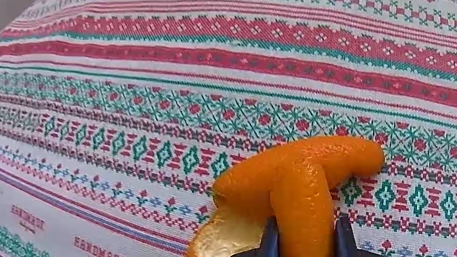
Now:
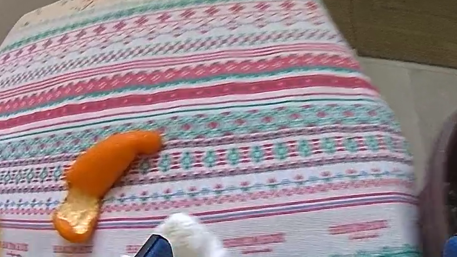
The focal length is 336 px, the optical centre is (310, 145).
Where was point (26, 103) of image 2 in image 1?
[142, 29]
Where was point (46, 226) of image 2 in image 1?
[161, 244]
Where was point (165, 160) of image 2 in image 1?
[384, 191]
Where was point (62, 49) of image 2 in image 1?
out of view
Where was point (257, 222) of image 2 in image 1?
out of view
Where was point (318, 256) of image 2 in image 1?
out of view
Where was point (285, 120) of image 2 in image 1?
out of view
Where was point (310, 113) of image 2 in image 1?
out of view
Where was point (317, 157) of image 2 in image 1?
out of view
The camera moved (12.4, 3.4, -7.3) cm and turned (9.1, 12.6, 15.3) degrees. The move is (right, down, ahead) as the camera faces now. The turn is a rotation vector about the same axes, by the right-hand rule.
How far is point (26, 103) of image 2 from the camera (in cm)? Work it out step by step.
Same point in image 1: (142, 29)
Lens distortion: too large to triangulate
Depth ≈ 27.1 cm
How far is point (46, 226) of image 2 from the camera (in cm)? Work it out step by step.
Same point in image 1: (161, 244)
Lens distortion: too large to triangulate
Depth ≈ 20.5 cm
